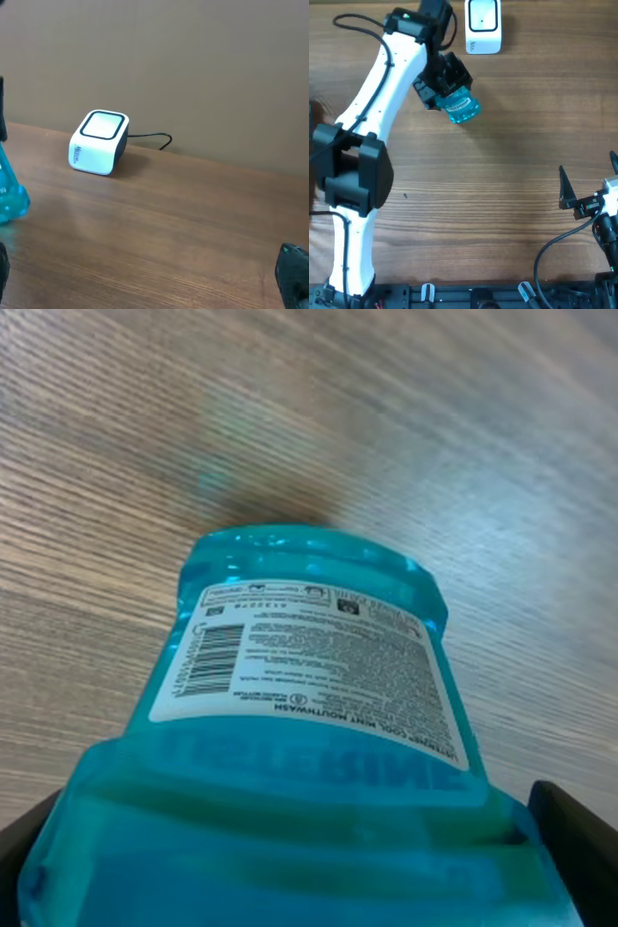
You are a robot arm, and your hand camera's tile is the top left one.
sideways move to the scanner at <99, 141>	8cm to the left
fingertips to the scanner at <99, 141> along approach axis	40cm
